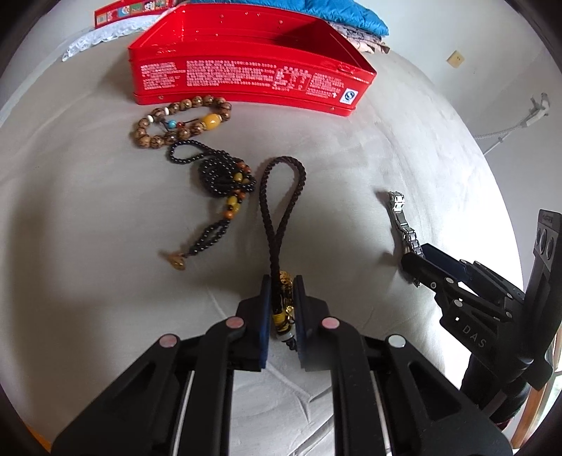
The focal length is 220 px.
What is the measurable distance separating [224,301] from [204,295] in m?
0.013

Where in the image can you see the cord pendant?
(283, 291)

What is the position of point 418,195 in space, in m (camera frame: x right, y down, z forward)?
(0.156, -0.041, 0.212)

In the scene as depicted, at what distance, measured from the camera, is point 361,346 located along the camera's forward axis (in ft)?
0.208

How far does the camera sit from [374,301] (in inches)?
5.96

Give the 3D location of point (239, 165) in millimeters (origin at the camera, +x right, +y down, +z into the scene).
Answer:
(-31, -47, 148)

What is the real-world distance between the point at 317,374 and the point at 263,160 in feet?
0.540

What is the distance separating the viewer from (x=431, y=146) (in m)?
0.276

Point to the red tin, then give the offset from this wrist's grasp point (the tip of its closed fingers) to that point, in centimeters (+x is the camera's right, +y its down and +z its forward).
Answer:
[246, 75], offset (-3.3, -17.7, 2.9)

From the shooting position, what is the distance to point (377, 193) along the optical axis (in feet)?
0.625

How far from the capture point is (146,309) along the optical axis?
0.107 m

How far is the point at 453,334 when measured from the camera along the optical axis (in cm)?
9.1

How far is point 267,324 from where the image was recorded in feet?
0.269

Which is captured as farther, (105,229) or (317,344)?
(105,229)

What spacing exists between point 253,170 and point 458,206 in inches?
11.68

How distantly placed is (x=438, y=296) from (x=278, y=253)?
125 millimetres

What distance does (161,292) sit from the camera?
114mm

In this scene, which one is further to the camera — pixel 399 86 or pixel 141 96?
pixel 399 86

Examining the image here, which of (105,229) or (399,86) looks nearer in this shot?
(105,229)
